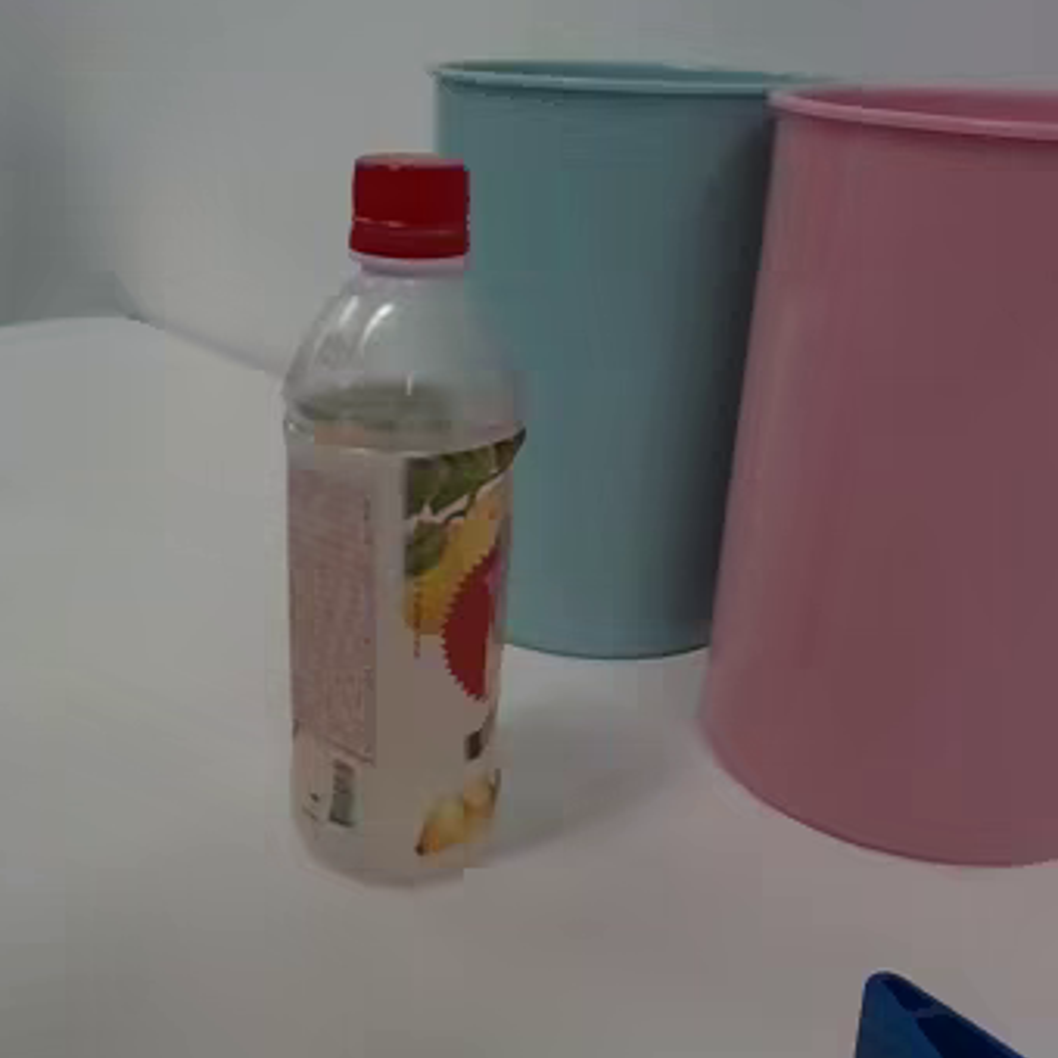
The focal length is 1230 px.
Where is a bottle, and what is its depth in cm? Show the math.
Position in the image: (409, 524)
Opposite edges: (404, 160), (404, 882)
Apparent size = 882 - 160 = 722 px
Physical size ~ 20.7 cm
Depth = focal length * physical size / apparent size = 1230 * 20.7 / 722 = 35.3 cm
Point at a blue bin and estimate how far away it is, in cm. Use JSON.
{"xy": [592, 350], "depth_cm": 45.1}
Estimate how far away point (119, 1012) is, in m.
0.332
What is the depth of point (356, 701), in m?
0.355
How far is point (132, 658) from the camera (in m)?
0.508
